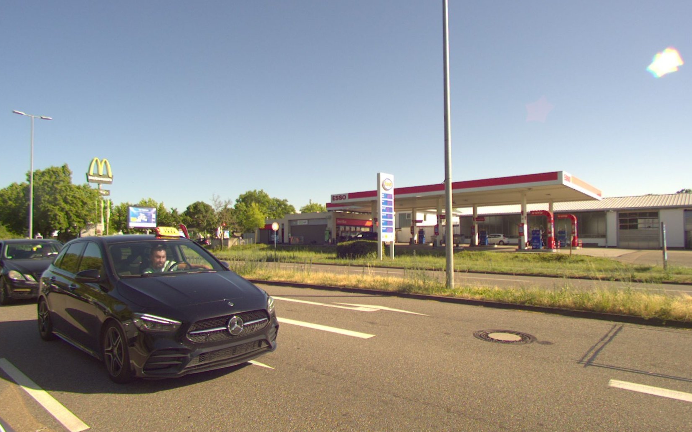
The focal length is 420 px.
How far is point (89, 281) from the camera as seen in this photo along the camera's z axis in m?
4.51

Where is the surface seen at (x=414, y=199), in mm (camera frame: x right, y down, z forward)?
(6880, -1593, 42389)

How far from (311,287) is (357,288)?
1.51 m

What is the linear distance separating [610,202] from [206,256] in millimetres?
59816

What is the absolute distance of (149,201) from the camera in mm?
70294

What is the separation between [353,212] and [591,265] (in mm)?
38578

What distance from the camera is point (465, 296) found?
9.06 metres

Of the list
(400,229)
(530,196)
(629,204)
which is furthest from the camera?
(400,229)

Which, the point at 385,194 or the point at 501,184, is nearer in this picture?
the point at 385,194

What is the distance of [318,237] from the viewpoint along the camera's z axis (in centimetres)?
5662

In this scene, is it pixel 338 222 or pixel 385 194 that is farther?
pixel 338 222

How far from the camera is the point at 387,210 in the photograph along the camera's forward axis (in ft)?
105

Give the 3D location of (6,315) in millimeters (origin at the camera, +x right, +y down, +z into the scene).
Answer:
(-6757, 1912, 8058)

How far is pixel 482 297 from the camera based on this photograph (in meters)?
8.86

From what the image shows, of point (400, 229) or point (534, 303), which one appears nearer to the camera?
point (534, 303)

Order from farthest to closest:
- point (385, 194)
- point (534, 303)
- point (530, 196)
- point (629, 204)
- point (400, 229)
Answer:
point (400, 229), point (629, 204), point (530, 196), point (385, 194), point (534, 303)

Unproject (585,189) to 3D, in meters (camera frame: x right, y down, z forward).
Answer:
(21.02, -2.20, 37.21)

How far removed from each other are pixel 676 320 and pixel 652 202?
52.2 m

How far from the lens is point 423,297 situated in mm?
9446

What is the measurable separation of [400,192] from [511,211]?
2562 centimetres

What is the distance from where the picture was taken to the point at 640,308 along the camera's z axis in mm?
7168

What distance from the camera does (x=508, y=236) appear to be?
56.9 metres

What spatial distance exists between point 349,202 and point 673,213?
114 feet
